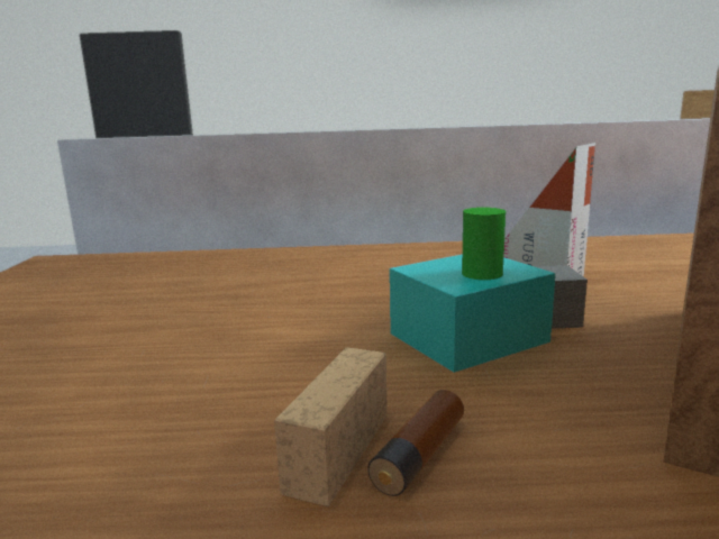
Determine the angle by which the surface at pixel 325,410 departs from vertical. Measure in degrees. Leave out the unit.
90

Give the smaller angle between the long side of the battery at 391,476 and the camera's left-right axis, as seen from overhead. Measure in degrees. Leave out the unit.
58

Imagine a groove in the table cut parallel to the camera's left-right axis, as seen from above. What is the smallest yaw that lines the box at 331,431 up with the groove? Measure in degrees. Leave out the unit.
68

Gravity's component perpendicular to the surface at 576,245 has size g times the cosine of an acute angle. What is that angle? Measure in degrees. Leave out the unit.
90

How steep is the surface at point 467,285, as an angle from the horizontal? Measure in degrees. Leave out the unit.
0

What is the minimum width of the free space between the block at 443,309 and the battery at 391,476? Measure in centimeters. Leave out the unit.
5.3

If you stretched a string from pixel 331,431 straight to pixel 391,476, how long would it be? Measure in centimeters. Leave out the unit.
3.2

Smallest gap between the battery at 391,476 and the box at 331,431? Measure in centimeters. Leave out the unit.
1.1

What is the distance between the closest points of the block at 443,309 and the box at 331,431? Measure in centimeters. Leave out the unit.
6.4

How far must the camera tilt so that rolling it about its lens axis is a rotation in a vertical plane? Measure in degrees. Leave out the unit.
16

